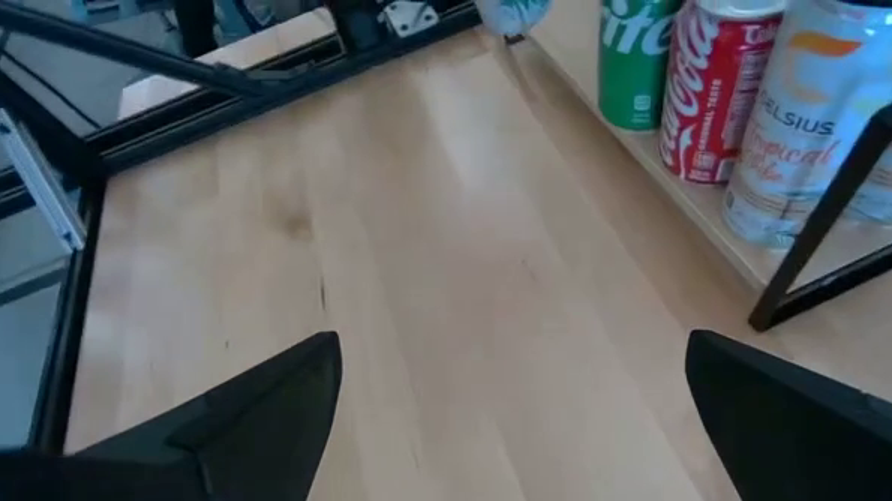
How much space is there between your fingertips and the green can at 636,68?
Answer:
about 27.8 cm
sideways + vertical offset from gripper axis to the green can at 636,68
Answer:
right by 9.8 cm, up by 6.7 cm
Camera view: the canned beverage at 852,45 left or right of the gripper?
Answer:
right
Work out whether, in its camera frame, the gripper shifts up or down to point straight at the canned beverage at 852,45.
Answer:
up
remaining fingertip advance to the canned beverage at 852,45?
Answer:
about 11.1 cm
